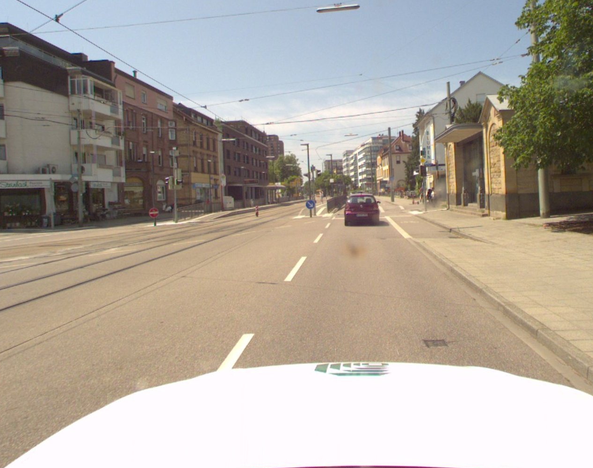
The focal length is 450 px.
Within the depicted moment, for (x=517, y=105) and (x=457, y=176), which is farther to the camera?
(x=457, y=176)

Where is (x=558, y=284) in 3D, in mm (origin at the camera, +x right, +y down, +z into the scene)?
(3735, 707, 6135)

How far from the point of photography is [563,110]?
10.8m

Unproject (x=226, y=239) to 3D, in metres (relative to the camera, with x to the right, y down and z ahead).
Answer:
(-2.36, 0.15, 16.57)

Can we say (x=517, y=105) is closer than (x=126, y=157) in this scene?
Yes

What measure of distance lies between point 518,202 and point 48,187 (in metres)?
32.7

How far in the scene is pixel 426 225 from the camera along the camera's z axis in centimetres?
1891

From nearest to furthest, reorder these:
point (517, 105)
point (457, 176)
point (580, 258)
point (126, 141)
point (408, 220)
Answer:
point (580, 258) → point (517, 105) → point (408, 220) → point (457, 176) → point (126, 141)

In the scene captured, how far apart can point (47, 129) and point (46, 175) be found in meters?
4.35

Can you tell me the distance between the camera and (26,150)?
33.5m

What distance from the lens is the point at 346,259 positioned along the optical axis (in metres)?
10.0

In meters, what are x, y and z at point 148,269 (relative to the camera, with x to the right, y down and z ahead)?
(-3.15, 0.72, 10.45)

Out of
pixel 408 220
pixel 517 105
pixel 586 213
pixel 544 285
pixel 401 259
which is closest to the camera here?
pixel 544 285

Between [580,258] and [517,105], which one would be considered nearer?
[580,258]

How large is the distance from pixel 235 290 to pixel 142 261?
541 centimetres

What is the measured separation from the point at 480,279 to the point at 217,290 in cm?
413

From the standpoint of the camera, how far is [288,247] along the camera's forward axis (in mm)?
12667

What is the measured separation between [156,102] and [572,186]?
4747cm

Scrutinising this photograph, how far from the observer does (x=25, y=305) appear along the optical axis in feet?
24.8

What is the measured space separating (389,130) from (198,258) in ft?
154

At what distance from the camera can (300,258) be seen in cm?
1025

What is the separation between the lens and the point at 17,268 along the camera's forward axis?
1214cm

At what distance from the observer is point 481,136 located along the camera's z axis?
21463mm
